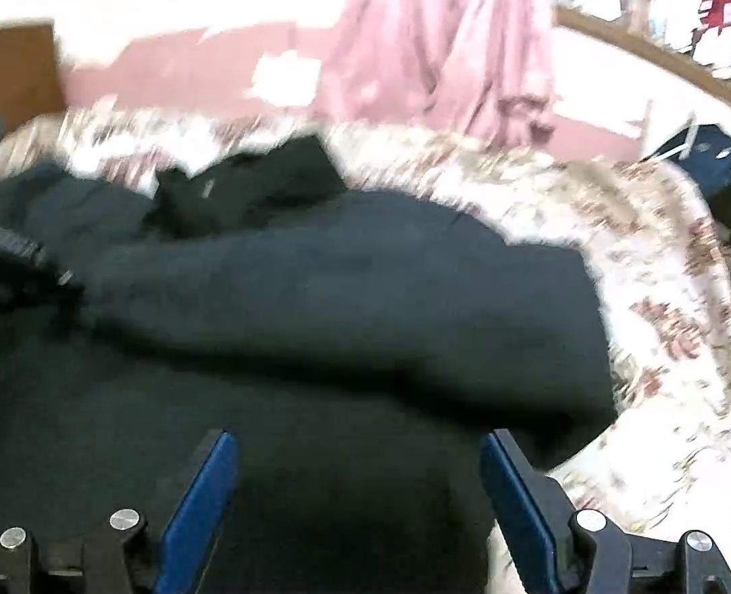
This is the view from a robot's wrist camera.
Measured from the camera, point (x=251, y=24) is 1105 mm away.
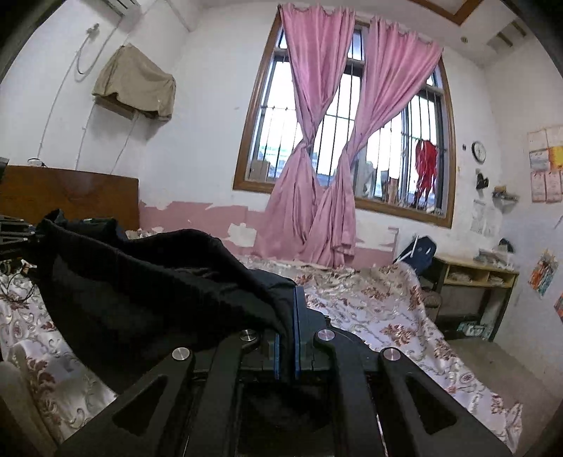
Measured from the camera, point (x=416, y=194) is 1468 mm away.
